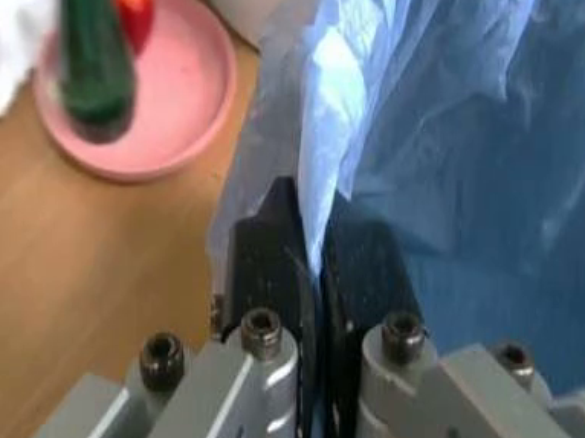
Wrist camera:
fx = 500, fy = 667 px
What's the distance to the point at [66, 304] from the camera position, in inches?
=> 17.4 in
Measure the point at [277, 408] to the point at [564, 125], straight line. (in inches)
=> 6.8 in
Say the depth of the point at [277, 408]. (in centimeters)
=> 9.0 cm
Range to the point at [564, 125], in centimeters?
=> 20.8 cm
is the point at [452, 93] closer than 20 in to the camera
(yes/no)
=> yes
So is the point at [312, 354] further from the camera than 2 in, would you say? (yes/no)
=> yes
